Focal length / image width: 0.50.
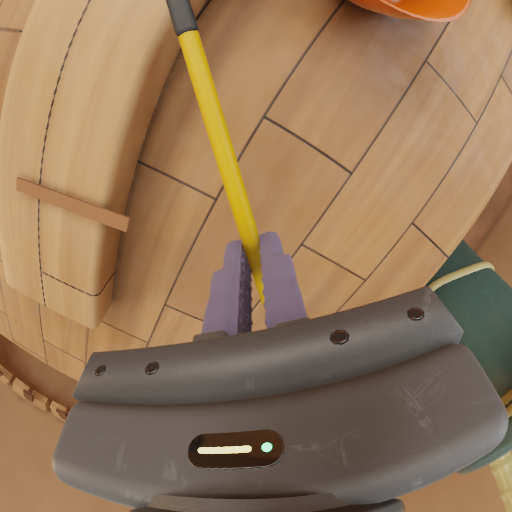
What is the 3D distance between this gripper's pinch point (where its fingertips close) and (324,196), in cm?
10.2

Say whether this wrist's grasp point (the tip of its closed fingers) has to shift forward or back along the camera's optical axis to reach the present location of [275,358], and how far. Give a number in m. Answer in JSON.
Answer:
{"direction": "back", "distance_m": 0.096}

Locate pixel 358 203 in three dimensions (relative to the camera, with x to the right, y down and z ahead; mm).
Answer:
(95, -49, 221)

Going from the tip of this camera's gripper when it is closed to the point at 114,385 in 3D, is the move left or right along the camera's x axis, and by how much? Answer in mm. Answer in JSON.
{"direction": "left", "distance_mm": 40}

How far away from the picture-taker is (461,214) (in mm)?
226

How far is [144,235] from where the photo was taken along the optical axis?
0.764ft

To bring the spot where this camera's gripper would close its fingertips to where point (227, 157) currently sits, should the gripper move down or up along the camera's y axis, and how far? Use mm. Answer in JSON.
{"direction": "up", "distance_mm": 44}

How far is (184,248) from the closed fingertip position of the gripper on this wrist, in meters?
0.112

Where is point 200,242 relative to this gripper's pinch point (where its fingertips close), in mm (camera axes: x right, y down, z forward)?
(-52, -9, 86)

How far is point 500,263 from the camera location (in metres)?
0.984

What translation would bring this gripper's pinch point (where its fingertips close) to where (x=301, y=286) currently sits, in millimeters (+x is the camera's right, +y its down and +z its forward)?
(49, 35, 115)

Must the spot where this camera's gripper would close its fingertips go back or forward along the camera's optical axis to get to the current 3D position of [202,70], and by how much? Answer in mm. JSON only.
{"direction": "back", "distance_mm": 56}

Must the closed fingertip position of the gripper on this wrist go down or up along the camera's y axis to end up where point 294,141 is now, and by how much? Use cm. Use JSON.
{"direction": "up", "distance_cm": 9.0}

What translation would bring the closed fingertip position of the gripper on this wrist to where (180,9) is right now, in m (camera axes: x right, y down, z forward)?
(-0.035, -0.114, -0.074)

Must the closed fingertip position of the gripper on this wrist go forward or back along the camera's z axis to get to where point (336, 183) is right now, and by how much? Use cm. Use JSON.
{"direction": "forward", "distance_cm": 5.9}

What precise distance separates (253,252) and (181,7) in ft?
0.450

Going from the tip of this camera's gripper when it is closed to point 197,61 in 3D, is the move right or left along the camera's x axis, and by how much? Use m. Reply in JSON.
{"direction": "left", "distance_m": 0.027}

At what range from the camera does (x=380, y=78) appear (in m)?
0.163
